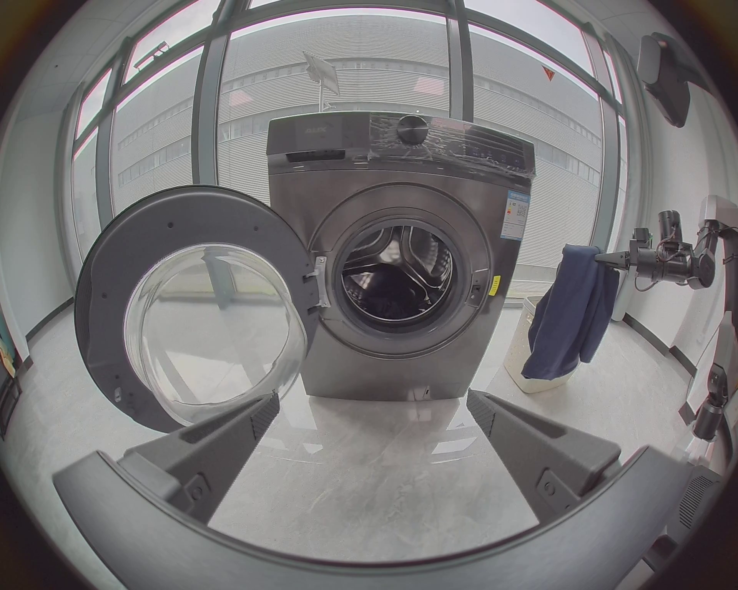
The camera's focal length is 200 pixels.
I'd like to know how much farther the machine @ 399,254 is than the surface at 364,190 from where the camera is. Approx. 0.341 metres
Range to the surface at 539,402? Approx. 0.609 metres
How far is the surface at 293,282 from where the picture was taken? Approx. 0.377 metres
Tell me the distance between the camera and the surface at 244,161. Approx. 0.950 metres
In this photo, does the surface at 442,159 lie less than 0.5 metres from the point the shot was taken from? Yes
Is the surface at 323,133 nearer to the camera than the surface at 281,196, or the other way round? The surface at 323,133
